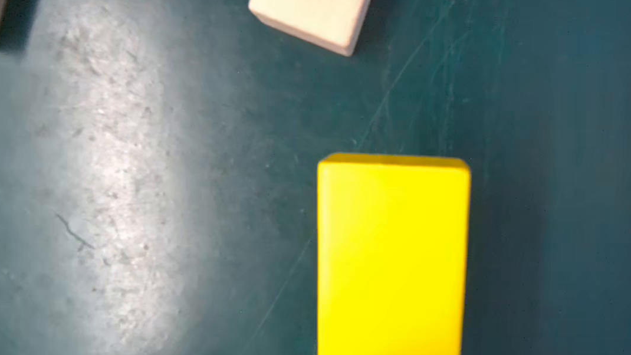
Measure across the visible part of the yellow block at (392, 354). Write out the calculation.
Actual size ≈ 2.8 cm
Opposite edges: (318, 354), (459, 354)
Apparent size = 459 − 318 = 141 px
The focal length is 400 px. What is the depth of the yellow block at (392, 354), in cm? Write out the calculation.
Depth = focal length × actual size ÷ apparent size = 400 × 2.8 ÷ 141 = 7.9 cm
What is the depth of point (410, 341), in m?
0.078
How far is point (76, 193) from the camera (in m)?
0.124
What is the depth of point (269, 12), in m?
0.108
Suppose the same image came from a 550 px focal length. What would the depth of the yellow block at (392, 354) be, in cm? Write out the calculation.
Depth = focal length × actual size ÷ apparent size = 550 × 2.8 ÷ 141 = 10.9 cm
